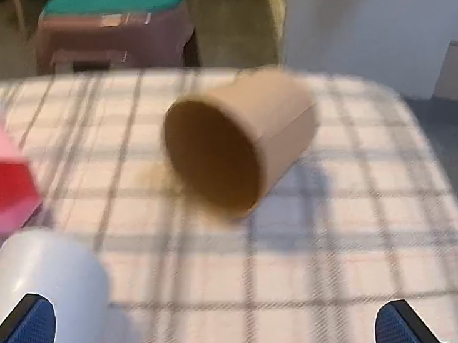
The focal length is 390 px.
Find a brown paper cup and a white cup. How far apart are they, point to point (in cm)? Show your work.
Brown paper cup: pixel (233, 139), depth ≈ 31.1 cm
White cup: pixel (45, 263), depth ≈ 17.4 cm
Offset in the image plane ≈ 12.4 cm
Depth offset = 31.1 - 17.4 = 13.7 cm
Total distance = √(offset in the image plane² + depth offset²) = √(12.4² + 13.7²) = 18.5 cm
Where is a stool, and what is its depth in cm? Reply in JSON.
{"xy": [114, 23], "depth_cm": 66.4}
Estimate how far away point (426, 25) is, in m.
1.101
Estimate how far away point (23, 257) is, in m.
0.175
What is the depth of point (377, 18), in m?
1.108
